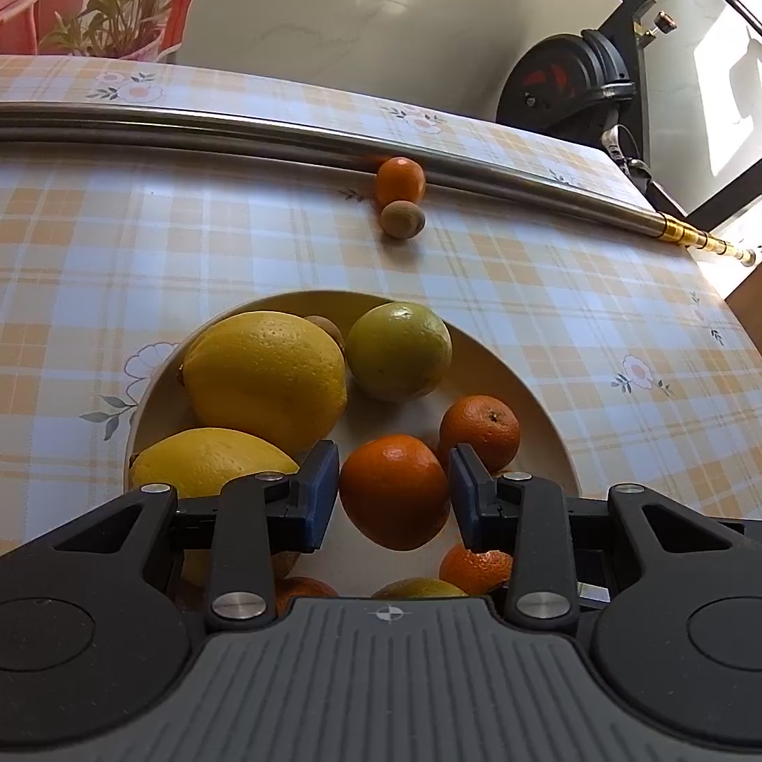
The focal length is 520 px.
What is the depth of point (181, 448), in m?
0.145
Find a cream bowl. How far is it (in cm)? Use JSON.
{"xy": [541, 437], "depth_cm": 24.3}
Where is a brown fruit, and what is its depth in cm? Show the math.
Pixel: (402, 219)
Edge pixels: (381, 230), (421, 210)
Apparent size = √((421 - 381)² + (230 - 210)²) = 45 px
Physical size ≈ 2.9 cm
Depth = focal length × physical size / apparent size = 520 × 2.9 / 45 = 33.5 cm
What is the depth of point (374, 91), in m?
1.447
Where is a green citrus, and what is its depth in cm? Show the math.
Pixel: (401, 352)
Edge pixels: (381, 305), (417, 398)
Apparent size = √((417 - 381)² + (398 - 305)²) = 100 px
Physical size ≈ 4.4 cm
Depth = focal length × physical size / apparent size = 520 × 4.4 / 100 = 22.9 cm
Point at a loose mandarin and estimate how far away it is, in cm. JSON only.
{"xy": [401, 179], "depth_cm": 33.8}
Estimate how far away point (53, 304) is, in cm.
21.1
